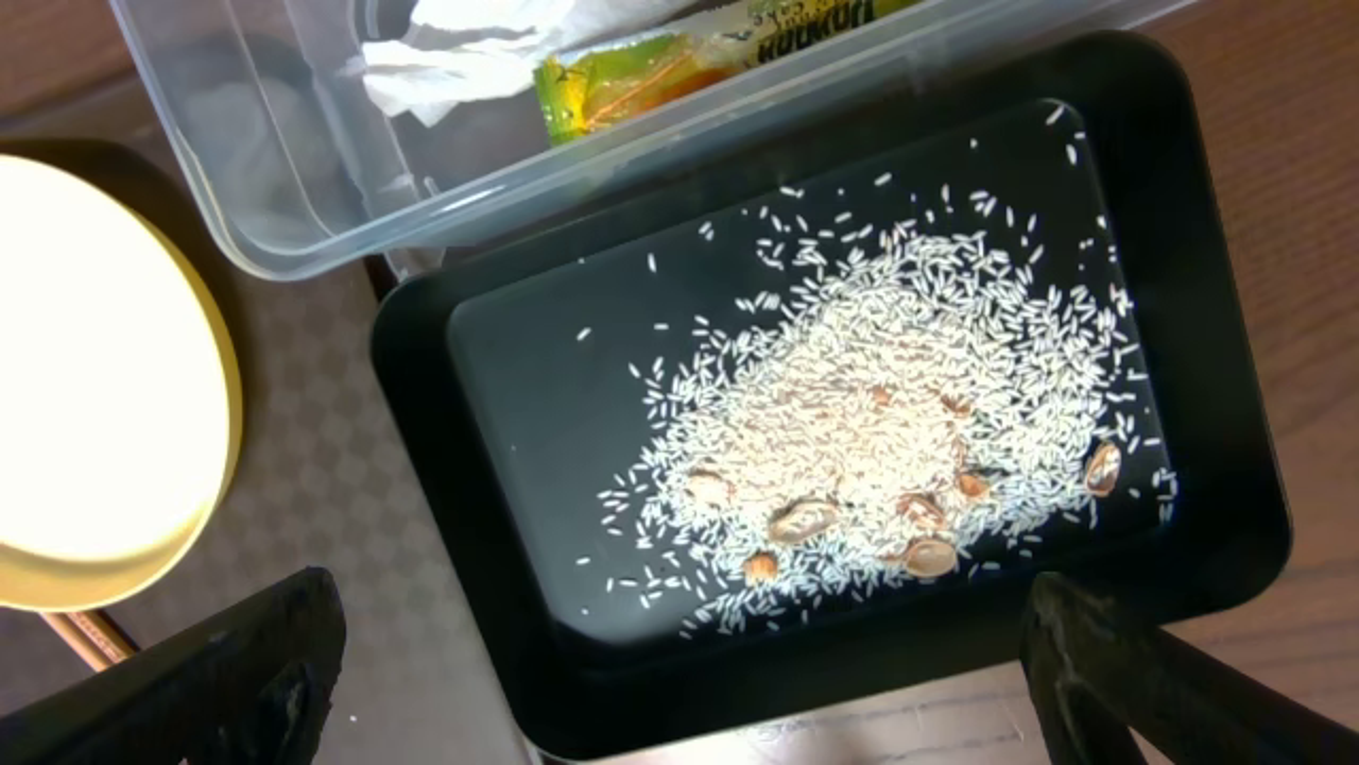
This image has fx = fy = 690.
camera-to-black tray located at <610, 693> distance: 28.5 centimetres
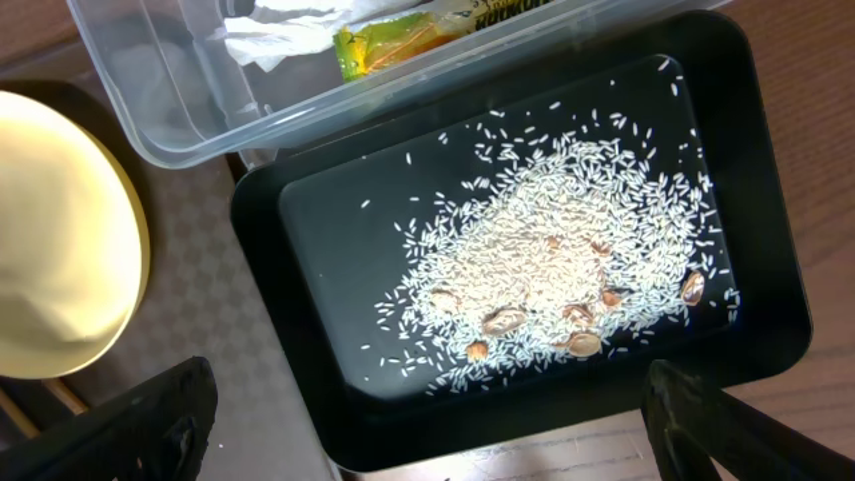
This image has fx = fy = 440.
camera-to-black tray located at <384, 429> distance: 28.5 centimetres
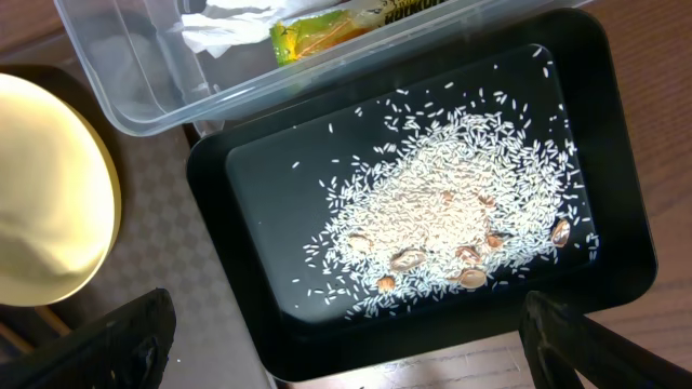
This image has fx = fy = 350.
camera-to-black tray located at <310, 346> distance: 28.6 centimetres
